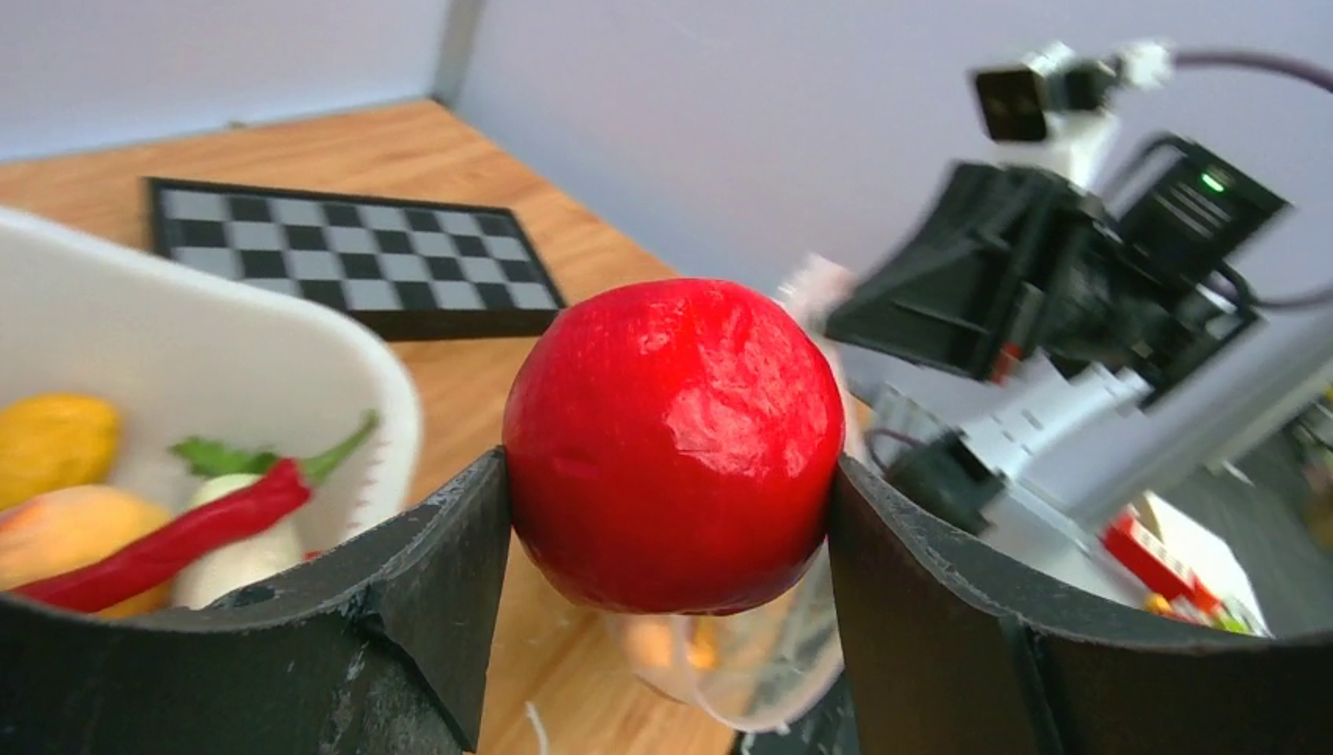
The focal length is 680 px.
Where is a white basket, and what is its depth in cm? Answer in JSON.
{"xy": [224, 360], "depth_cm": 37.6}
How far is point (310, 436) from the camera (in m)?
0.40
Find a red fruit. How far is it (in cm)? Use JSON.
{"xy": [673, 409], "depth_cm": 11.8}
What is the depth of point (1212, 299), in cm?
37.1
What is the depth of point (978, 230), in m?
0.31
